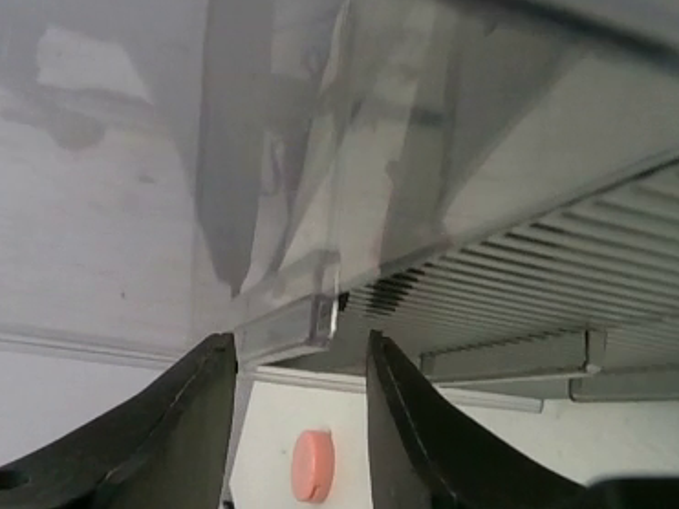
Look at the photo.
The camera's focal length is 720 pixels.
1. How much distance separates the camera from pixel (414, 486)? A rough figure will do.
0.08 metres
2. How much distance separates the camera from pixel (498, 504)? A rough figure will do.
0.07 metres
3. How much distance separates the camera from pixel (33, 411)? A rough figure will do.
0.77 metres
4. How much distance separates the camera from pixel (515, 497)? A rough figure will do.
0.07 metres
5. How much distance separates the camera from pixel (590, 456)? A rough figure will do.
0.28 metres
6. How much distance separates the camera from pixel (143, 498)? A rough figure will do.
0.08 metres
